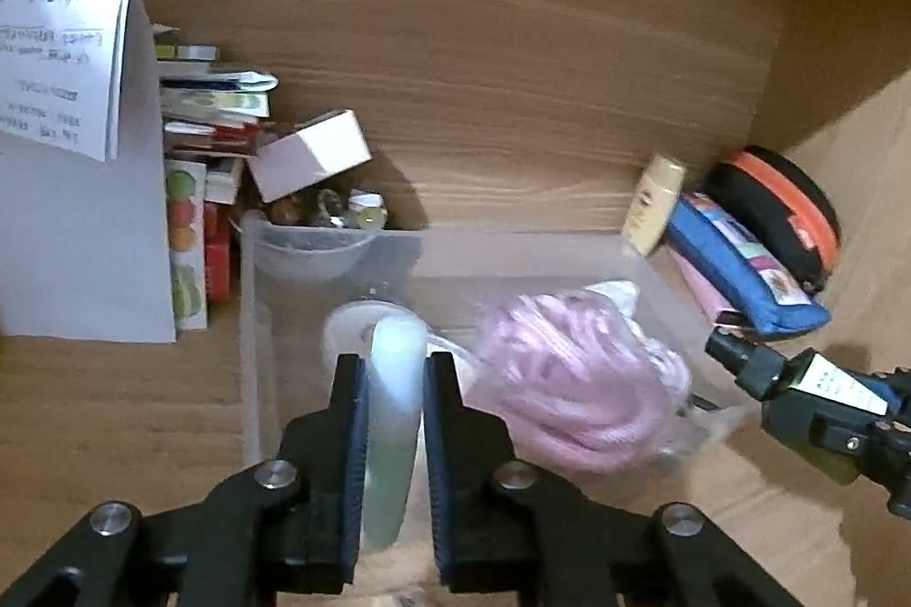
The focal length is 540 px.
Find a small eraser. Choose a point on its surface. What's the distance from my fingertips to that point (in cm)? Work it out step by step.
Where the fingertips would meet: pixel (397, 373), depth ≈ 13.1 cm
Small eraser: pixel (327, 146), depth ≈ 32.6 cm
Ahead = object depth - fingertip depth = 32.6 - 13.1 = 19.5 cm
Right of the fingertips ≈ -4.3 cm
Down from the fingertips ≈ -8.7 cm
Distance = √(ahead² + right² + down²) = √(19.5² + (-4.3)² + (-8.7)²) = 21.8 cm
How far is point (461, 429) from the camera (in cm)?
9.2
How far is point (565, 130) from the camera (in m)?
0.445
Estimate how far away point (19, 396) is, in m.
0.237
